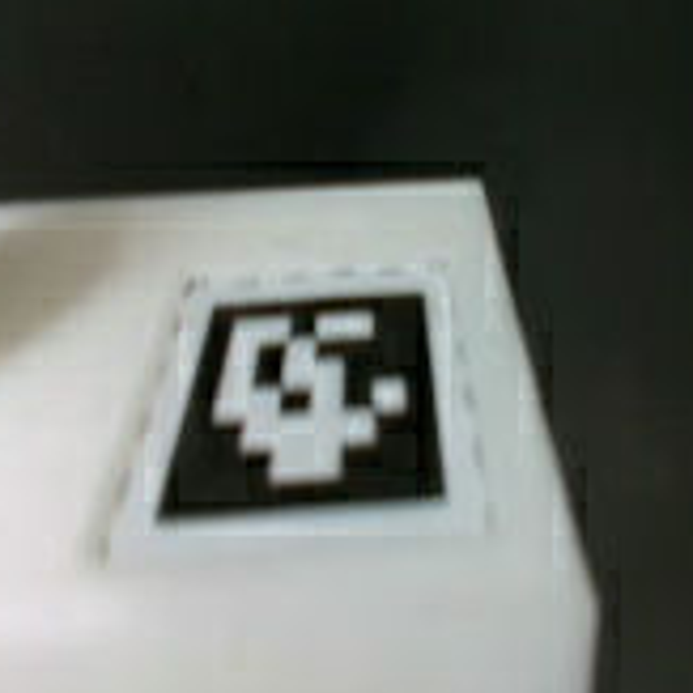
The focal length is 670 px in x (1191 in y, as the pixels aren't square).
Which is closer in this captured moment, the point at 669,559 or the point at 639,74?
the point at 639,74

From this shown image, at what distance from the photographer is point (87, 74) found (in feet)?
0.404

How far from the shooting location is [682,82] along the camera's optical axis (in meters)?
0.119

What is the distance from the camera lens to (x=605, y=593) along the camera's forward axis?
0.478ft

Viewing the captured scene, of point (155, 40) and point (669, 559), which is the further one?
point (669, 559)

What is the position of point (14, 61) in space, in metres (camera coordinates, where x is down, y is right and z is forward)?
(-0.029, -0.059, 0.123)

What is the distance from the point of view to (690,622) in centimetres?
14.7

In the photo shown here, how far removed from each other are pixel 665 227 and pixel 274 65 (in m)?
0.076

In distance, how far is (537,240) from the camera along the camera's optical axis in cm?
12.7

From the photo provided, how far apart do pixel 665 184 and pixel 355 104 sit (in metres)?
0.060

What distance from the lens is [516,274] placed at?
12.9cm

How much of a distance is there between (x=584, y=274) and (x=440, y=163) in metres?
0.031

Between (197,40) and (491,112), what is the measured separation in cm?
5.4

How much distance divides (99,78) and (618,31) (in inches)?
3.69

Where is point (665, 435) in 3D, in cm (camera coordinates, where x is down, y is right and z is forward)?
(1.0, 6.6, 13.6)

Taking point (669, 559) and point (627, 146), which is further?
point (669, 559)

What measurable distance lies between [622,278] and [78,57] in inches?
4.11

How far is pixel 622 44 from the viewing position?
118mm

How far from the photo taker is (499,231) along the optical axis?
127mm

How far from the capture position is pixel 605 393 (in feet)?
0.441

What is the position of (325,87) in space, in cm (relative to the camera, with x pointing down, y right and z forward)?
(-2.7, -0.4, 12.2)
